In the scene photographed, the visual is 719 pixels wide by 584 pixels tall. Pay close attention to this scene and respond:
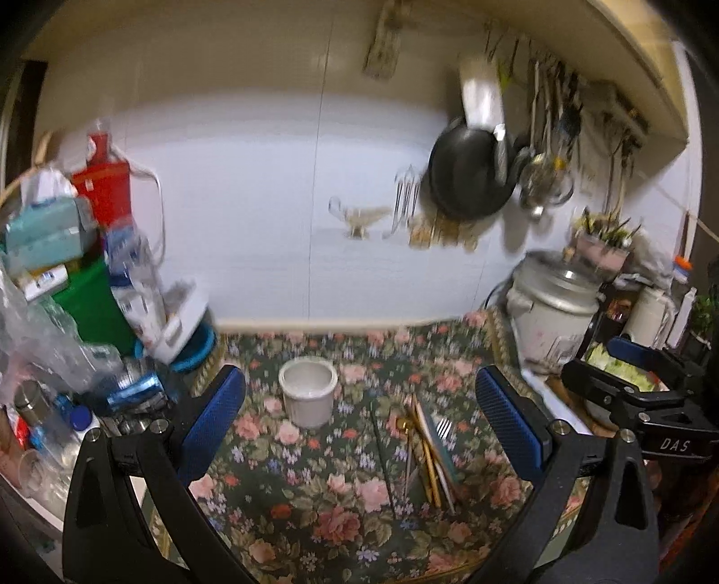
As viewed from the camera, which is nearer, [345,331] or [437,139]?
[437,139]

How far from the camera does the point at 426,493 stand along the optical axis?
1.035 feet

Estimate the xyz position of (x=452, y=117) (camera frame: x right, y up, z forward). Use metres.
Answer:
(0.200, 0.373, 0.491)

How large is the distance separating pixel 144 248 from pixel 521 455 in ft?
1.931

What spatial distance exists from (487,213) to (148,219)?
74.8cm

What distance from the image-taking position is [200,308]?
1.453ft

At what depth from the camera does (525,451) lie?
0.063m

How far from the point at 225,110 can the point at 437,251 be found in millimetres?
555

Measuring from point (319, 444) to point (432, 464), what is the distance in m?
0.184

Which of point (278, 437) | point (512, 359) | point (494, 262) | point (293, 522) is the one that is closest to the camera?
point (293, 522)

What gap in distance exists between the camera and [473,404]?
0.483m

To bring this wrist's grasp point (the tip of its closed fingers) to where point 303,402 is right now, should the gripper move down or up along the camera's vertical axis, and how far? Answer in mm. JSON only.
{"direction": "down", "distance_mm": 134}

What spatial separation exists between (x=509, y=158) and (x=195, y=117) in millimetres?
645

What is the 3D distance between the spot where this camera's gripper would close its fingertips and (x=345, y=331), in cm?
53.2

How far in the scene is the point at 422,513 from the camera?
0.285m

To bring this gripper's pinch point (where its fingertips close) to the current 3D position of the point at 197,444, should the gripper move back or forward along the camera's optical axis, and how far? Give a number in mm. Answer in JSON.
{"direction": "back", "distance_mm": 64}

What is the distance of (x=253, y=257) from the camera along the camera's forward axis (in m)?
0.550

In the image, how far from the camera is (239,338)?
600mm

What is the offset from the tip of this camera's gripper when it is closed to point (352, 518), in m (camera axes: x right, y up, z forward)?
(-0.011, -0.272, 0.146)

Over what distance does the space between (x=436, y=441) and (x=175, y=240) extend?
646 mm

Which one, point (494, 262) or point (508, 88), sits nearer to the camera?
point (508, 88)

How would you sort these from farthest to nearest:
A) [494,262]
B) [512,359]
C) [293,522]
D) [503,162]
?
1. [494,262]
2. [512,359]
3. [503,162]
4. [293,522]

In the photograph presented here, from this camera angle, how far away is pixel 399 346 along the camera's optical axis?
0.657 m

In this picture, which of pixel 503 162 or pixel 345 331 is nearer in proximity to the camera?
pixel 503 162

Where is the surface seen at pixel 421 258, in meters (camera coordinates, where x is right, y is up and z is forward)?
(0.142, 0.073, 0.626)

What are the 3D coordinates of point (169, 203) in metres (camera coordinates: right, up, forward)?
(-0.398, 0.179, 0.457)

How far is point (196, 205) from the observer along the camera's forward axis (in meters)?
0.475
